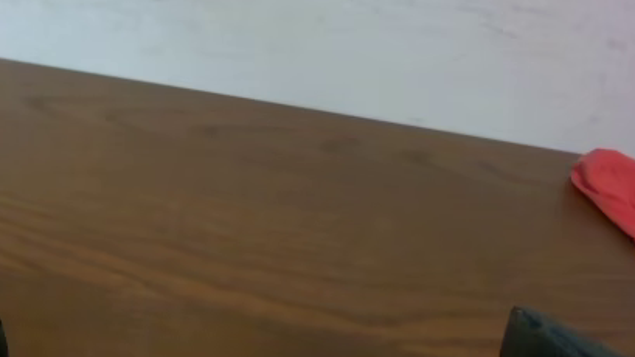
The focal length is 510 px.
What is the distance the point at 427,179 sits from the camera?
0.514 metres

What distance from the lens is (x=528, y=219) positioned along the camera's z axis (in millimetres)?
482

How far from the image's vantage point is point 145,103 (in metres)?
0.553

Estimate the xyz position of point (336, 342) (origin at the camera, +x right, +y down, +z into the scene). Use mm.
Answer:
(10, 102, 319)

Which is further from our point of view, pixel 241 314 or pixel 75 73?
pixel 75 73

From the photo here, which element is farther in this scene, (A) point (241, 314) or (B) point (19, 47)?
(B) point (19, 47)

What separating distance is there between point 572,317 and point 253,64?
1.281ft

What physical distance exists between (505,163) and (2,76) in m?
0.581

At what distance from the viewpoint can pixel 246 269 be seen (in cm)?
35.8

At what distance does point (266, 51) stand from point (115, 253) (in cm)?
30.8

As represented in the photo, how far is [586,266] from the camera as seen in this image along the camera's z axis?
43.6 centimetres

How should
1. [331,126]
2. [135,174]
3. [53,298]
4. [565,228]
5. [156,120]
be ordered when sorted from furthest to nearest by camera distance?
1. [331,126]
2. [156,120]
3. [565,228]
4. [135,174]
5. [53,298]

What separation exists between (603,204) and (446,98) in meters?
0.181

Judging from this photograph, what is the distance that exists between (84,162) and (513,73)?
44.2 centimetres

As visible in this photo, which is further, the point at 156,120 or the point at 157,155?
the point at 156,120

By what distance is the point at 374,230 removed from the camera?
16.75 inches

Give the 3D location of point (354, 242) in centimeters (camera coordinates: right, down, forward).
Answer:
(2.8, 5.0, 40.6)

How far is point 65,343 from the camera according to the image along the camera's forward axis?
0.276 m

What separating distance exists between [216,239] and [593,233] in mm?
334

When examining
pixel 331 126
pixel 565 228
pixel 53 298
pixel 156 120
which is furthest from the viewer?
pixel 331 126

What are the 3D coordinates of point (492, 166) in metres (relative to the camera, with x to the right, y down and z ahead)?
(0.182, -0.013, 0.560)

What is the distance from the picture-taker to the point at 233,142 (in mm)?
509

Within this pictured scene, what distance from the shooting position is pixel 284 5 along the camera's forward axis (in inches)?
21.14
